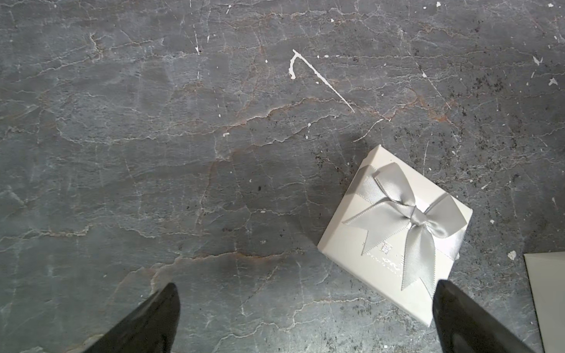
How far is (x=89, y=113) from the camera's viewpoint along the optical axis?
0.189 meters

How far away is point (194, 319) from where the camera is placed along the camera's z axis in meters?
0.173

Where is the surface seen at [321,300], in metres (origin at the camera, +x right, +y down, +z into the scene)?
(0.027, 0.078, 0.179)

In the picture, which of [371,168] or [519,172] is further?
[519,172]

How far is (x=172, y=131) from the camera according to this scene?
7.51 inches

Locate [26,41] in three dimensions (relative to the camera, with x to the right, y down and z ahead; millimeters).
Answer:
(-181, -91, 195)

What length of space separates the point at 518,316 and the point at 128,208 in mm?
288

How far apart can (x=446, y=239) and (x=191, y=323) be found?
166mm

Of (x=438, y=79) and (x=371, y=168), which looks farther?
(x=438, y=79)

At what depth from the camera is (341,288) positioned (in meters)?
0.181

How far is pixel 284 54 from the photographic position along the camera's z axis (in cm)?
20.7

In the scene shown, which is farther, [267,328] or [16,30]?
[16,30]

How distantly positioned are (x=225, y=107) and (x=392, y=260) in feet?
0.497

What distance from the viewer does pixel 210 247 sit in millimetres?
180

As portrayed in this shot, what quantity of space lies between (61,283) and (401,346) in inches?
8.58

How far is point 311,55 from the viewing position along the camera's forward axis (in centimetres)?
20.9

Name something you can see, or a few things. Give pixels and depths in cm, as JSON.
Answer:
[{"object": "floor", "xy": [139, 135], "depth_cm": 18.9}]

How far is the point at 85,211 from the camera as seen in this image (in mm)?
179
